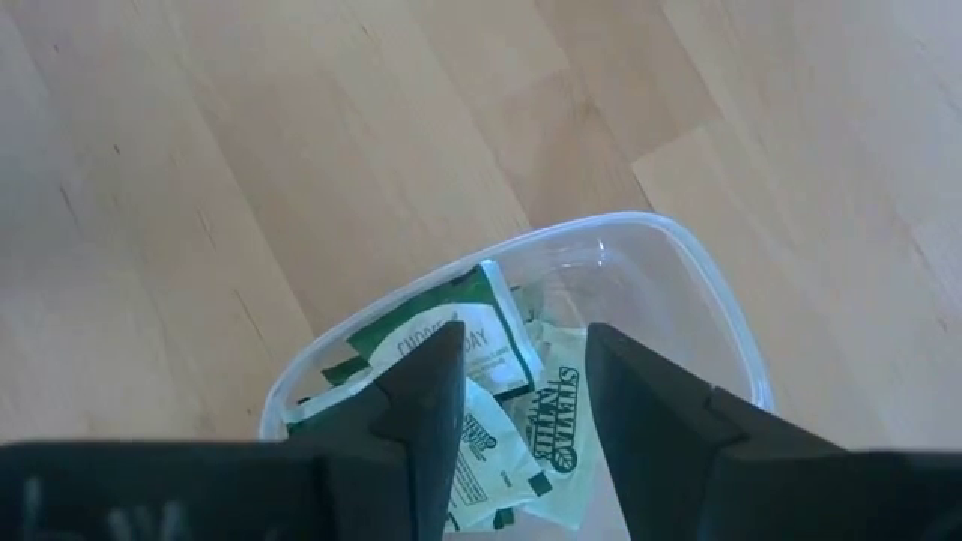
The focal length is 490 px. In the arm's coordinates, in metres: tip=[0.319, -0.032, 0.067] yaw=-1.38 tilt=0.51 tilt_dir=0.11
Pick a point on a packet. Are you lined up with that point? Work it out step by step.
Packet: at (472, 299)
Spot straight below the gripper: (509, 350)
Error right in the image ≈ -0.011 m
Error up in the image ≈ 0.015 m
Image right, in the arm's axes = (cos(yaw), sin(yaw)) = (cos(-1.38), sin(-1.38)) = (0.190, -0.982)
Image up, in the arm's axes = (-sin(yaw), cos(yaw)) = (0.982, 0.190)
Move = error right · image right + error up · image up = -0.011 · (0.190, -0.982) + 0.015 · (0.982, 0.190) = (0.013, 0.014) m
Goal = tip + move = (0.319, -0.032) + (0.013, 0.014) = (0.332, -0.018) m
Distance to move = √(0.013² + 0.014²) = 0.019 m
Lined up (within 0.02 m)? 0.019 < 0.02, so yes
